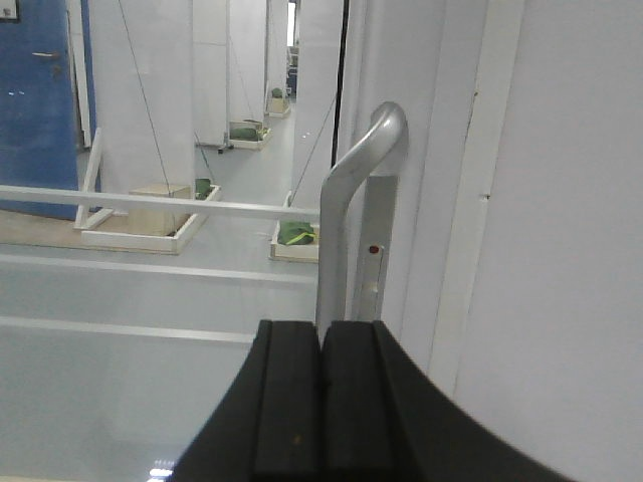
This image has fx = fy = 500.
In this photo, does point (512, 286) lie less than 19 centimeters from the point the shot was taken from?

no

In this photo, does point (554, 397) lie less than 20 centimeters from the point the shot was taken from?

no

In this photo, does point (605, 80) lie less than 75 centimeters from the point the shot was taken from?

yes

In this photo, does point (277, 348) lie less than 18 centimeters from the point the shot was taken from?

yes

